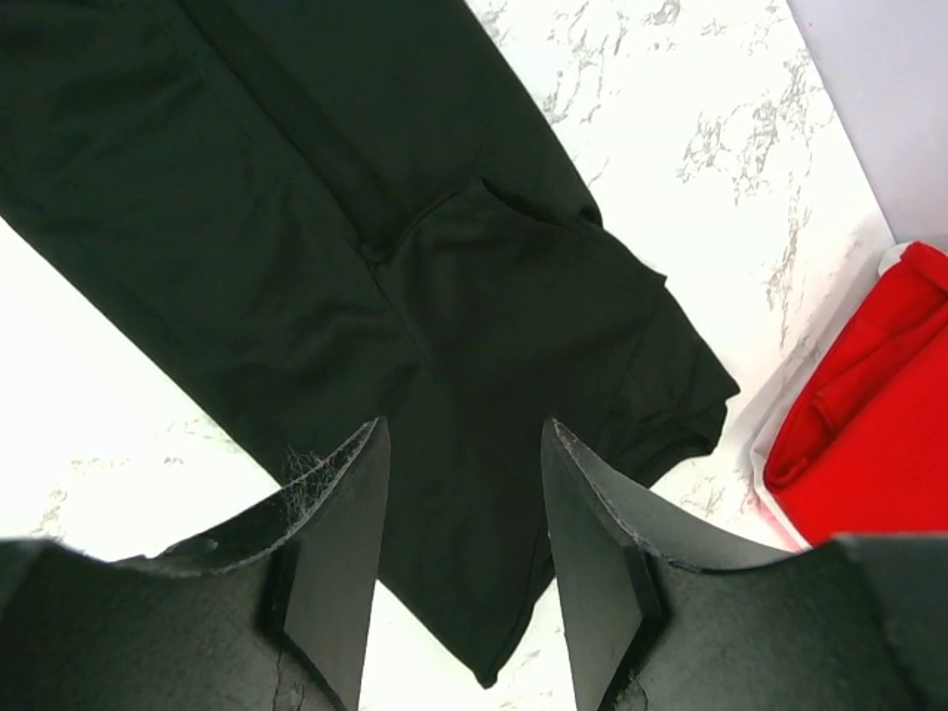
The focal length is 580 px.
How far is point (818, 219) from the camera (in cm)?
39.9
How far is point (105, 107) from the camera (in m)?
0.242
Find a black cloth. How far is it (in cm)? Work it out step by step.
Location: (320, 203)
Edge pixels: (193, 397), (510, 71)
Span in the image = √((510 - 193)² + (397 - 71)²) = 455 px
Real span ≈ 22.7 cm
Distance = focal length · real span / span in the image = 580 · 22.7 / 455 = 28.9 cm
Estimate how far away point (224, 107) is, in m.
0.257
